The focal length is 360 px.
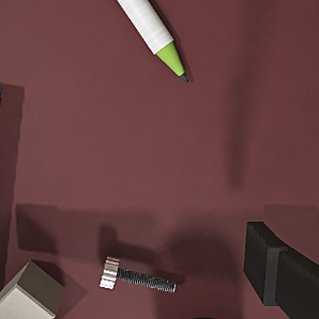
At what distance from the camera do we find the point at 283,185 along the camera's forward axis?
171mm

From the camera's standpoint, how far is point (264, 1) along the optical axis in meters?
0.152

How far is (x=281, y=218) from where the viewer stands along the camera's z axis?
17.4 centimetres

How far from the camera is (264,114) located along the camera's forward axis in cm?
16.3

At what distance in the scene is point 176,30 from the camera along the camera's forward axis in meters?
0.153

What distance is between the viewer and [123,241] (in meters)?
0.172

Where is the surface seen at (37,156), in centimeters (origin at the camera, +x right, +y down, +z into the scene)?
(-5.6, -0.1, 16.1)

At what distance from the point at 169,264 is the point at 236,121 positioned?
7.5cm

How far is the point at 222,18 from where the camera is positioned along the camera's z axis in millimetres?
153

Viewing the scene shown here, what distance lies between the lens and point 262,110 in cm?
16.2

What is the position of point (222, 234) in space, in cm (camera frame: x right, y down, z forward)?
(2.9, 3.6, 17.5)
